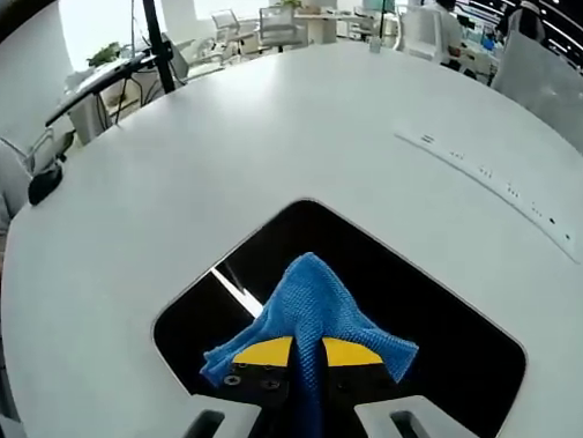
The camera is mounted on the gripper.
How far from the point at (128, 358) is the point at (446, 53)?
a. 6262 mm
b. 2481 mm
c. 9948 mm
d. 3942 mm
b. 2481 mm
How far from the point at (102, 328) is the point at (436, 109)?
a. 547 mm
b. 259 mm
a. 547 mm
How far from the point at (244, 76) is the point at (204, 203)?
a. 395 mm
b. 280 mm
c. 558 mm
a. 395 mm
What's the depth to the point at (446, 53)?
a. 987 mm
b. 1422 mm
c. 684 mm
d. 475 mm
b. 1422 mm
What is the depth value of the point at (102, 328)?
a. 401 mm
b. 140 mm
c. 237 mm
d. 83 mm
b. 140 mm
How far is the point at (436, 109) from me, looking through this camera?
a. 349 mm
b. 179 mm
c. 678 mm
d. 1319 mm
a. 349 mm
